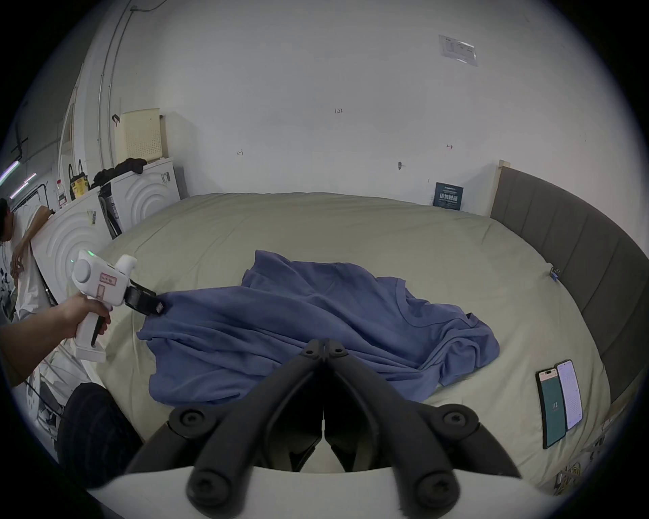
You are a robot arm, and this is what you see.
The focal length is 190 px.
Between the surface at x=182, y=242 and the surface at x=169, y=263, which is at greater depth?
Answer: the surface at x=182, y=242
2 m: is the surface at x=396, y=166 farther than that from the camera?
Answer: no
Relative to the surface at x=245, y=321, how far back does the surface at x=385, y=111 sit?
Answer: about 0.470 m
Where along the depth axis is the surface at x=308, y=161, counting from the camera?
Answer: about 1.004 m
